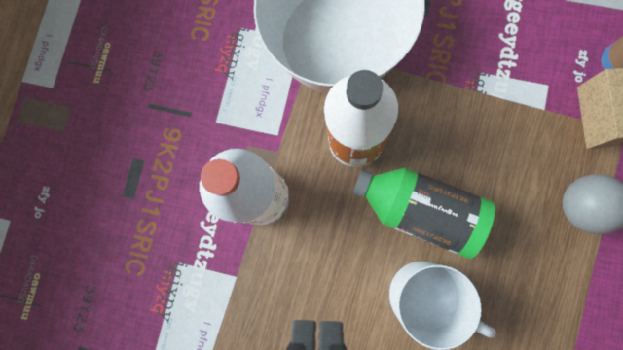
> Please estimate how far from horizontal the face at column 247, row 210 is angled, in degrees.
60 deg
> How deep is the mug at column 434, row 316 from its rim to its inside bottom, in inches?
2.9 inches
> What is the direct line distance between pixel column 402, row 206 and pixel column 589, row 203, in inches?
7.7 inches
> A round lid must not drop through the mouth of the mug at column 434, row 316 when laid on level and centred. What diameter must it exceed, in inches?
3.1 inches
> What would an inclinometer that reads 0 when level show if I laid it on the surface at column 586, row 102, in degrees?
90 deg
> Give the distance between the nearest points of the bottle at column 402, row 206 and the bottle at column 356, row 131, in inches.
0.3 inches
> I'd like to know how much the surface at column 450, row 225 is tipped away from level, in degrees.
19 deg
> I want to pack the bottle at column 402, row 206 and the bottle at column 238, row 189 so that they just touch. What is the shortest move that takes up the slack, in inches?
3.1 inches
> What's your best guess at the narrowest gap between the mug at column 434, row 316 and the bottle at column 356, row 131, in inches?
5.1 inches
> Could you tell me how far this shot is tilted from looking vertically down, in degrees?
9 deg
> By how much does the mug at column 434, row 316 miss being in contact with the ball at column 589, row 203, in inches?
5.5 inches
